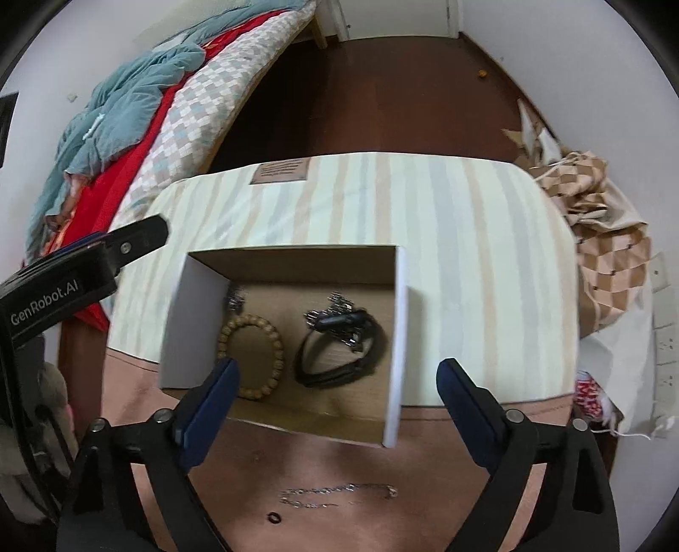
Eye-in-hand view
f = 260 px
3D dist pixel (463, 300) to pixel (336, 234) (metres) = 0.133
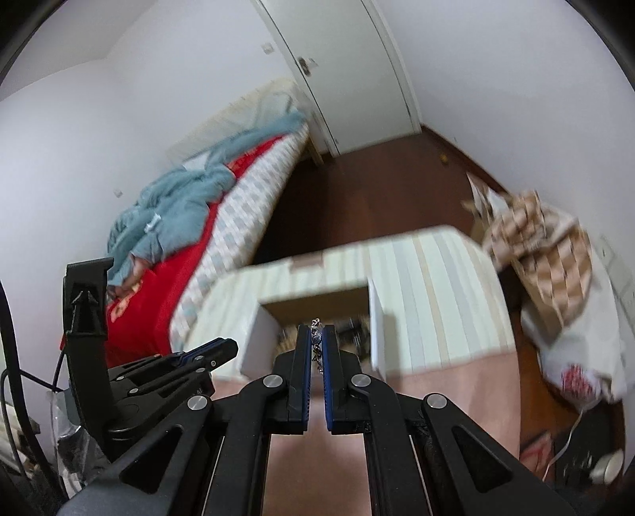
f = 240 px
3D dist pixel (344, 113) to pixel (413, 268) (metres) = 2.105
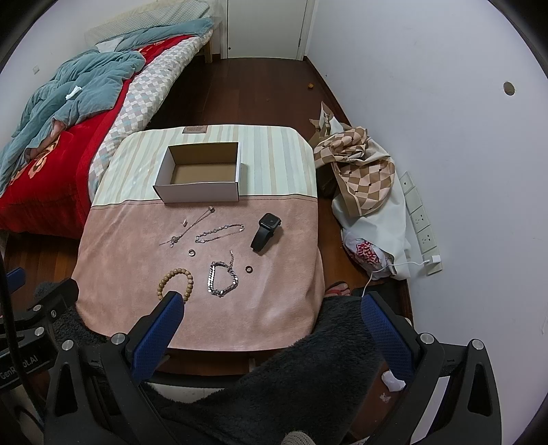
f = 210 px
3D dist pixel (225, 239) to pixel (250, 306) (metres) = 0.144
